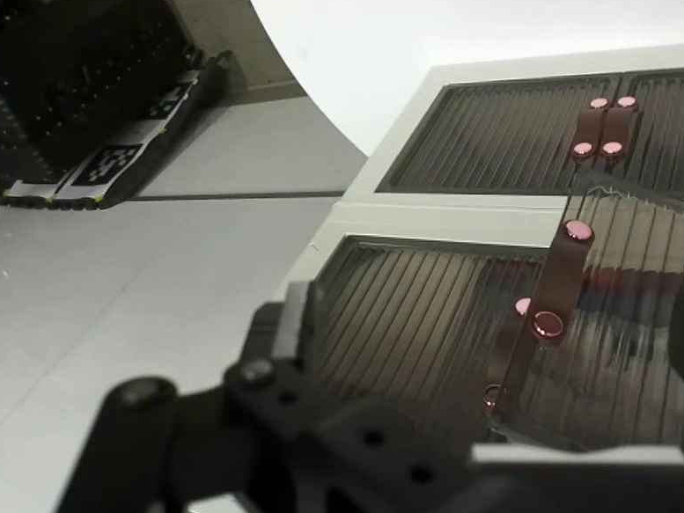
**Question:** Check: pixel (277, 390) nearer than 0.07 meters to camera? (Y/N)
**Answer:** N

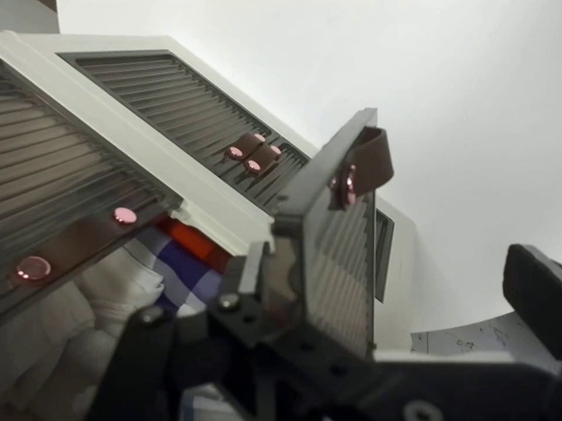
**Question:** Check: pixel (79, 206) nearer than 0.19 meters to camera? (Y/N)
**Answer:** N

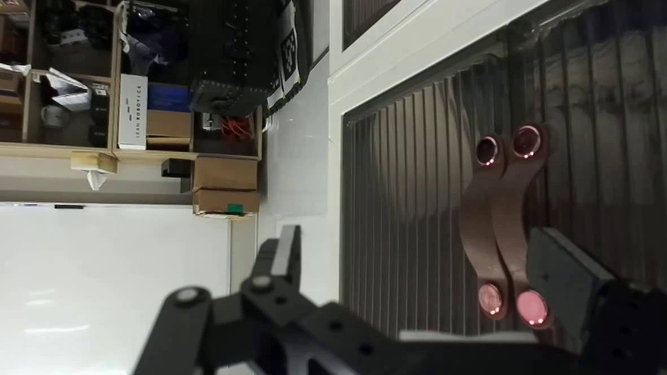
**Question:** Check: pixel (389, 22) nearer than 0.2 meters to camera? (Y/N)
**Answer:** N

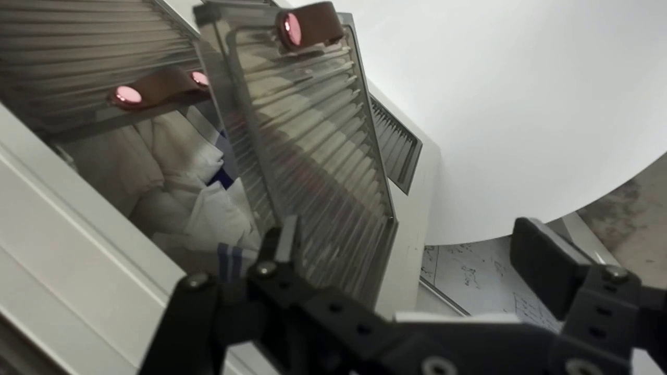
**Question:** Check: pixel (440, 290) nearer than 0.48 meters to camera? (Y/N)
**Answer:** N

